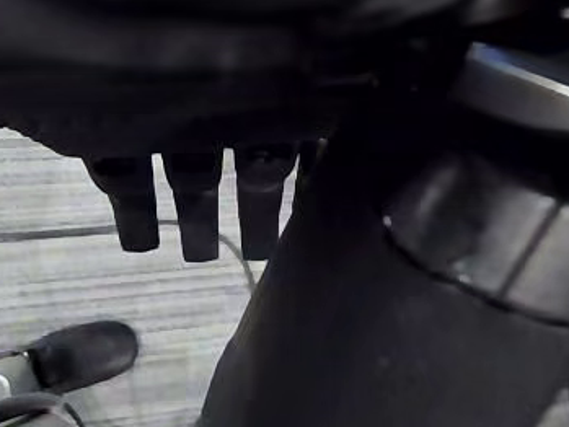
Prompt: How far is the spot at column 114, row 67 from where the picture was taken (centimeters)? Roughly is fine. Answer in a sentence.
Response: The spot at column 114, row 67 lies at roughly 6 centimeters from the camera.

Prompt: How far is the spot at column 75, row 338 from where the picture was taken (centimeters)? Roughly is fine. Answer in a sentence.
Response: The spot at column 75, row 338 lies at roughly 54 centimeters from the camera.

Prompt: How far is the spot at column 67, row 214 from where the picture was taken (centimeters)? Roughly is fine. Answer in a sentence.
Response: The spot at column 67, row 214 lies at roughly 59 centimeters from the camera.

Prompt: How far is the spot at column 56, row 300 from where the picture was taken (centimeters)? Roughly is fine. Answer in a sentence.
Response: The spot at column 56, row 300 lies at roughly 57 centimeters from the camera.

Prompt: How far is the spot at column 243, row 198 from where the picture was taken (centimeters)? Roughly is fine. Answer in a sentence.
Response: The spot at column 243, row 198 lies at roughly 15 centimeters from the camera.

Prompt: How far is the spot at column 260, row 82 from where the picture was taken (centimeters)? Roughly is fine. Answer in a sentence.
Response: The spot at column 260, row 82 lies at roughly 7 centimeters from the camera.

